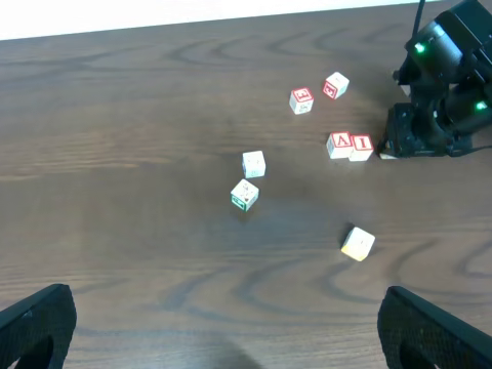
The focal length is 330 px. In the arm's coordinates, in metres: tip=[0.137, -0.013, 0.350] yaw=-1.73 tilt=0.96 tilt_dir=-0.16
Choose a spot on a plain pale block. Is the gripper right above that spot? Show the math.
Plain pale block: at (359, 241)
Where the gripper would land: (222, 351)
Error right in the image ~ 0.181 m
Error up in the image ~ 0.132 m
Image right, in the arm's axes = (cos(yaw), sin(yaw)) = (cos(-1.73), sin(-1.73)) = (-0.159, -0.987)
Image up, in the arm's axes = (-sin(yaw), cos(yaw)) = (0.987, -0.159)
Move = error right * image right + error up * image up = 0.181 * (-0.159, -0.987) + 0.132 * (0.987, -0.159) = (0.102, -0.200) m
Target = tip + move = (0.137, -0.013) + (0.102, -0.200) = (0.239, -0.213) m
Distance to move = sqrt(0.102**2 + (-0.200)**2) = 0.225 m
Lined up (within 0.02 m)? 0.225 >= 0.02, so no
